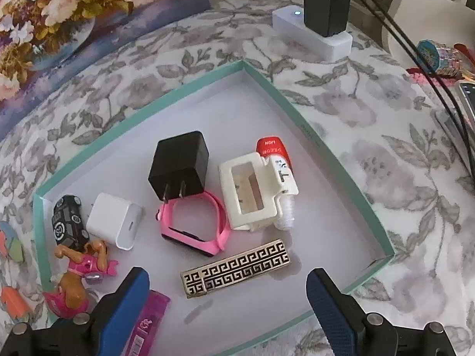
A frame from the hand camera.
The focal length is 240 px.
[request] To drag the black charger across to the pink watch, does it go up or down in the image?
[reply] down
[request] In this photo, with respect to the teal-rimmed white tray seen at (324,186), does the gold patterned lighter seen at (236,267) appear left or right?
[reply] left
[request] Reply with right or left: which side of the gold patterned lighter seen at (236,267) is the pink lighter seen at (143,331) on in the image?
[reply] left
[request] right or left: where does the cream hair clip have to go to get to the pink lighter seen at (143,331)?
[reply] left
[request] I'm trying to figure out the layout here. Is the black charger on the left or the right of the cream hair clip in the photo?
[reply] left
